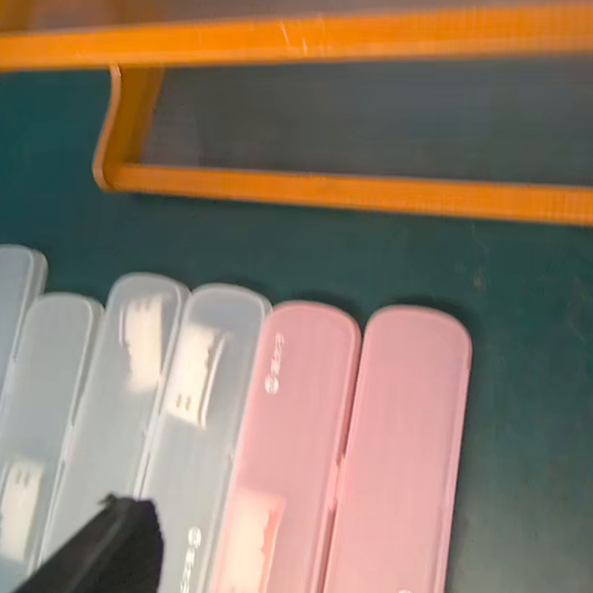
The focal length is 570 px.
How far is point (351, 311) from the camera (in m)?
0.429
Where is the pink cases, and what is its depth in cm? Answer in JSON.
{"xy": [397, 505], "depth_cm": 36.9}
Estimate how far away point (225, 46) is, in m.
0.319
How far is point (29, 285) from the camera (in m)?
0.529
